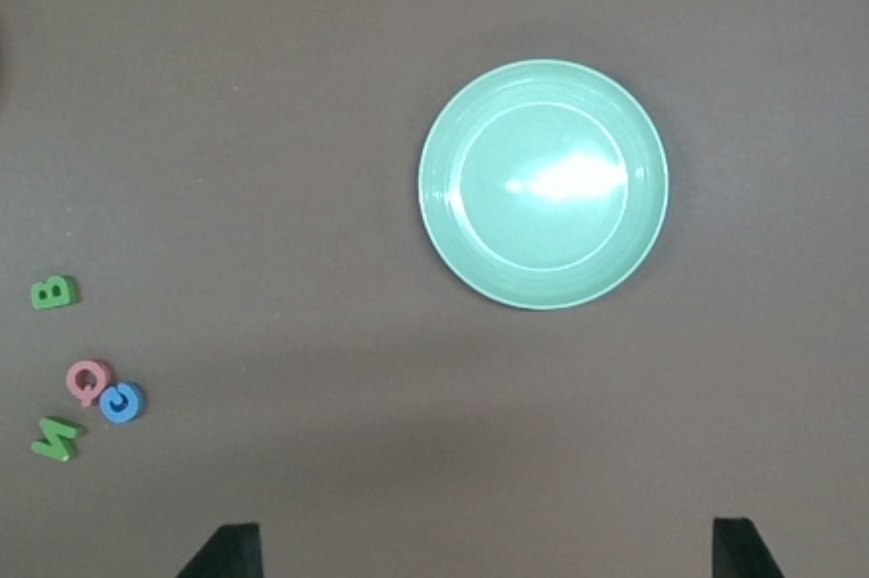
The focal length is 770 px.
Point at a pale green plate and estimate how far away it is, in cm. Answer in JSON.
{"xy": [544, 174], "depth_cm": 62.2}
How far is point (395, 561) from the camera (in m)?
0.633
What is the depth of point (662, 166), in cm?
60.6
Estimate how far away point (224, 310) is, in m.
0.630
